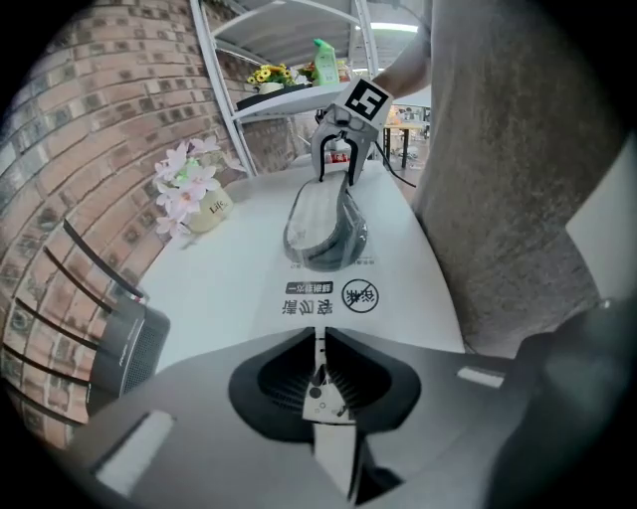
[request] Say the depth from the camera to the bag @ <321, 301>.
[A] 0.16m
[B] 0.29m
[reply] A
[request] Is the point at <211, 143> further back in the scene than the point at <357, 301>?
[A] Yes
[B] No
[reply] A
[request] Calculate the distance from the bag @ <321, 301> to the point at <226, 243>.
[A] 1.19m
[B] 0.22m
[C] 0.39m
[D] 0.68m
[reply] B
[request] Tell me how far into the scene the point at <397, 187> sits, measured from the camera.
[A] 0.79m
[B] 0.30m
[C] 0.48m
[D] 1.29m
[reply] B
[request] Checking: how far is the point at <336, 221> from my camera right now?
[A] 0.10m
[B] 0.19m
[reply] B
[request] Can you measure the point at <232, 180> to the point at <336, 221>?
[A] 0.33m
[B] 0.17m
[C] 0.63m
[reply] C
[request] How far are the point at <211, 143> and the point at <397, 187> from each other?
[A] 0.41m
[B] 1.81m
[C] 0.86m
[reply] A
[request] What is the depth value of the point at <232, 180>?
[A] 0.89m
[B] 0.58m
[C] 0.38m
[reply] B
